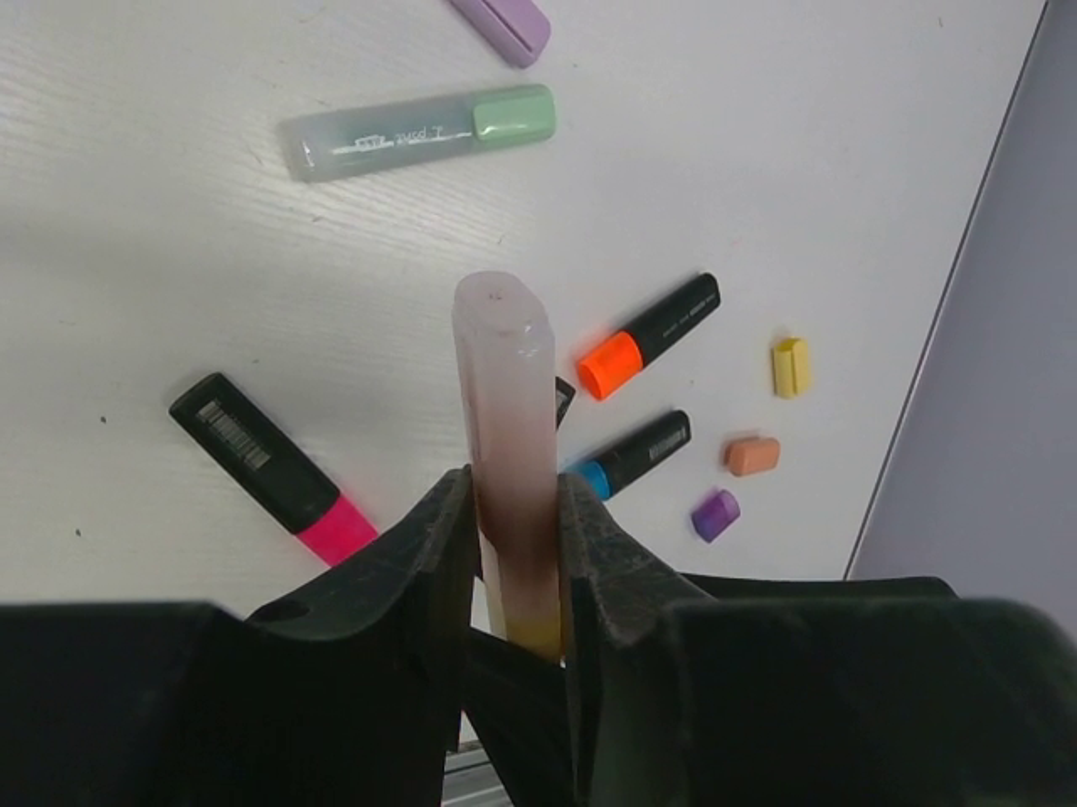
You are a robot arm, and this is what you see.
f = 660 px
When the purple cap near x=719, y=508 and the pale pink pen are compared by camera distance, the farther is the purple cap.
